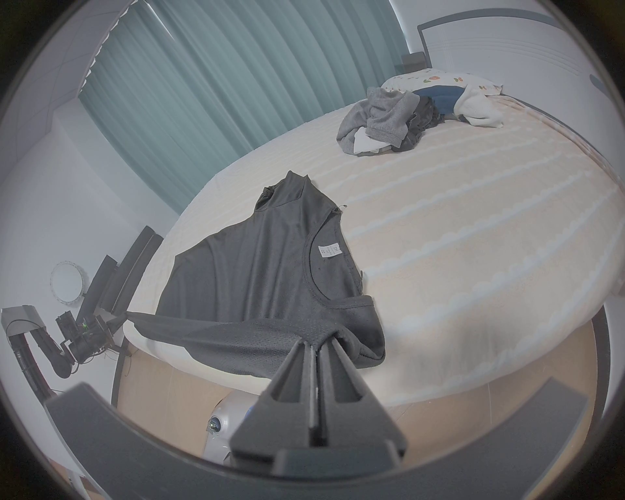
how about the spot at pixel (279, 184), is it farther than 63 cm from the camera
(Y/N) N
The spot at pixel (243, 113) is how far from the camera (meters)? About 1.203 m
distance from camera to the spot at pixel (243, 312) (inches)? About 9.7 in
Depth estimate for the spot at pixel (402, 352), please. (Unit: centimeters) About 13.9 cm
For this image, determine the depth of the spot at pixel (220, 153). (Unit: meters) About 1.490 m
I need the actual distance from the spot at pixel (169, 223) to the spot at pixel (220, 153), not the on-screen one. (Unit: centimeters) About 138.7 cm
